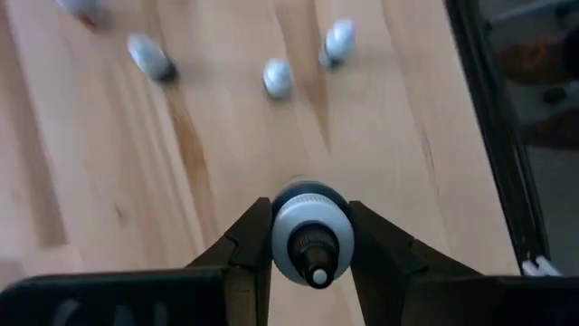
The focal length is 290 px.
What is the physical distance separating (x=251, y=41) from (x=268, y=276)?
0.179 meters

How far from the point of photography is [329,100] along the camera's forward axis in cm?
21.6

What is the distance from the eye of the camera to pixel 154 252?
203 mm

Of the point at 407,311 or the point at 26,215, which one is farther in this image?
the point at 26,215

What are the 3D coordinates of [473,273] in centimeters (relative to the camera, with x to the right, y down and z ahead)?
(3.8, 2.3, 6.1)

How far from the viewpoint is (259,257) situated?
69 mm

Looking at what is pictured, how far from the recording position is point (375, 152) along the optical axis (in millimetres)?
217

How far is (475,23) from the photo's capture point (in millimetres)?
223

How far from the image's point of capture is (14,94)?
0.200 m

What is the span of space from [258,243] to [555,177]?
0.865ft

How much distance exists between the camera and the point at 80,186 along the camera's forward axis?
201 mm

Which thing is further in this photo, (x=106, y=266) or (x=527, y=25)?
(x=527, y=25)

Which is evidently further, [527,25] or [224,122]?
[527,25]

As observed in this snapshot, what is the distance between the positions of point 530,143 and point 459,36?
0.099 meters

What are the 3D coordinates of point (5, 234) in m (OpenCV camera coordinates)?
(-0.192, 0.046, 0.195)

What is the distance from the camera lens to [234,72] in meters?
0.212

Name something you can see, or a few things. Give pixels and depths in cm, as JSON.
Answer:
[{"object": "small bottle", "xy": [310, 237], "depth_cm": 8.4}]

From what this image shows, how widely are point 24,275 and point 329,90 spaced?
0.245m
